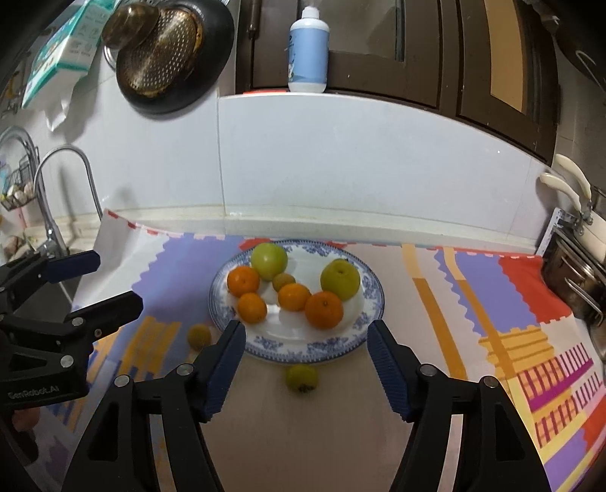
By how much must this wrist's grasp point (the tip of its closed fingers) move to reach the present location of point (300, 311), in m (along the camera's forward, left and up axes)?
(0.140, 0.009, -0.024)

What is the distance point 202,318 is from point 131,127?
36.8 cm

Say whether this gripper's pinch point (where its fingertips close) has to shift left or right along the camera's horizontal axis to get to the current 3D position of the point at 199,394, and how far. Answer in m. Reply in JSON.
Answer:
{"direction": "left", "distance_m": 0.037}

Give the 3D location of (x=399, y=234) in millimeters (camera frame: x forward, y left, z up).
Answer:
(378, -159, 44)

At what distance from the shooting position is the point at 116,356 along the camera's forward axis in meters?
0.188

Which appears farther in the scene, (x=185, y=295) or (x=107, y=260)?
(x=107, y=260)

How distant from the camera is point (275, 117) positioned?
292mm

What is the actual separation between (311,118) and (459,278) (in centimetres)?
34.9

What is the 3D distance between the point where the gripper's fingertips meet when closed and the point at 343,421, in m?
0.115

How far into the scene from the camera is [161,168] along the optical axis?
0.335 metres

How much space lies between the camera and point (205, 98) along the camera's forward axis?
0.882ft

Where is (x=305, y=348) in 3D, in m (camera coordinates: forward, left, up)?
(0.221, 0.001, -0.088)

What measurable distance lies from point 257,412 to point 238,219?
29.9cm

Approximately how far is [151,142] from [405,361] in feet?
1.497

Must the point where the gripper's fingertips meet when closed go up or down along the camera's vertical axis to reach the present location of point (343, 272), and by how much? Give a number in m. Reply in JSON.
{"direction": "up", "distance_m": 0.023}

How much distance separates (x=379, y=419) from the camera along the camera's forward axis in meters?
0.166

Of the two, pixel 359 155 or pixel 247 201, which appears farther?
pixel 247 201

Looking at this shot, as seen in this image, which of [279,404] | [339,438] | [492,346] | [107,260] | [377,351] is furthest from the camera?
[107,260]

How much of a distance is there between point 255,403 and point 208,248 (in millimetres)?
270

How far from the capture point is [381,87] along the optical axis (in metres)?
0.304

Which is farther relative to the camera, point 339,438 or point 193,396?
point 339,438

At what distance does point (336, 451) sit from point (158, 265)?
1.187ft

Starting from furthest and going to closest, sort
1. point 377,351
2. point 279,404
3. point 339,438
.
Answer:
point 279,404, point 339,438, point 377,351

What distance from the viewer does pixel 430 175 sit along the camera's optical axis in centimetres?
32.6

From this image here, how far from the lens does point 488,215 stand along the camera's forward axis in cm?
35.5

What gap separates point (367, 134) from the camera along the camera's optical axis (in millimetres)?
300

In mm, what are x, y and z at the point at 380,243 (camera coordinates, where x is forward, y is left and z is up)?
(387, -128, 30)
